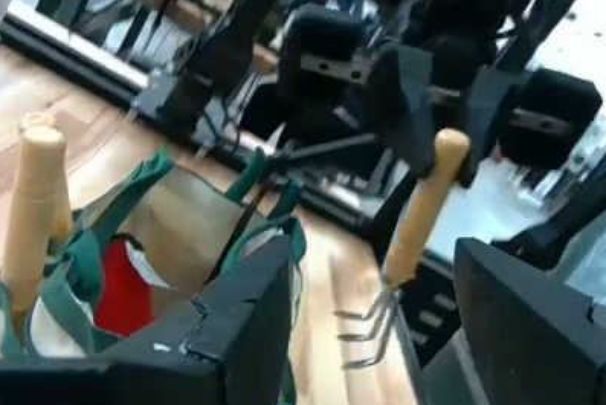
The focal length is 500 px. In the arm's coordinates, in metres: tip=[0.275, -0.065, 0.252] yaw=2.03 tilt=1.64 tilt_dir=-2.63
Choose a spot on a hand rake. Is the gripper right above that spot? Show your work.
Hand rake: at (405, 255)
Spot straight below the gripper: below the picture
Gap right in the picture ≈ 0.063 m
Gap up in the picture ≈ 0.152 m
Picture right, in the arm's axes = (cos(yaw), sin(yaw)) = (cos(2.03), sin(2.03)) = (-0.443, 0.896)
Picture up, in the arm's axes = (-sin(yaw), cos(yaw)) = (-0.896, -0.443)
Move = gap right * picture right + gap up * picture up = 0.063 * (-0.443, 0.896) + 0.152 * (-0.896, -0.443) = (-0.164, -0.011) m
Target = tip + move = (0.275, -0.065) + (-0.164, -0.011) = (0.111, -0.076) m
Distance to move = sqrt((-0.164)^2 + (-0.011)^2) = 0.164 m
Lined up (within 0.02 m)? 0.164 >= 0.02, so no
